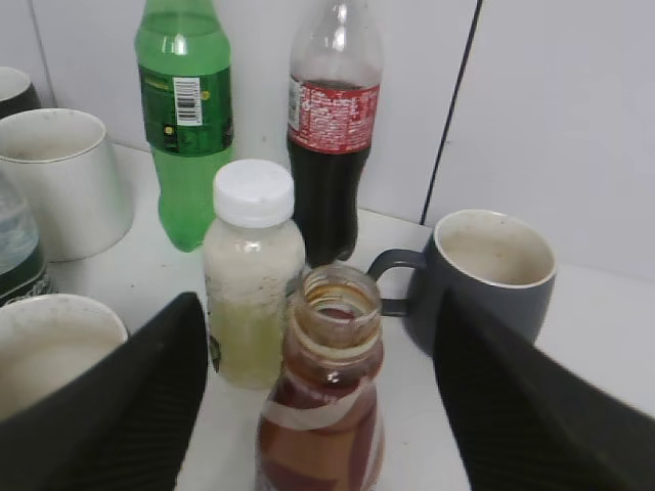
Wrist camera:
Q1. Which lies at a shorter distance from the camera: the coffee bottle at (322,409) or point (587,124)? Use a full sentence.
A1. Between the coffee bottle at (322,409) and point (587,124), the one more in the foreground is the coffee bottle at (322,409).

Q2. Judging from the image, how far is point (565,112) from point (89,88)? Use a full sentence.
A2. The straight-line distance between point (565,112) and point (89,88) is 42.3 cm.

Q3. Could you work out the distance between the coffee bottle at (322,409) and point (585,81)? Use a full sentence.
A3. Measured in 3D, the distance from the coffee bottle at (322,409) to point (585,81) is 29.6 cm.

Q4. From the camera, how far is point (28,166)? Use a full sentence.
A4. From the lens, point (28,166) is about 33.0 cm away.

Q5. Would you say point (565,112) or point (89,88) is farther from the camera? Use a full sentence.
A5. Checking point (565,112) against point (89,88), the farther from the camera turns out to be point (89,88).

Q6. i need the depth for point (430,371)
Use a full sentence.
A6. The camera depth at point (430,371) is 33.0 cm.

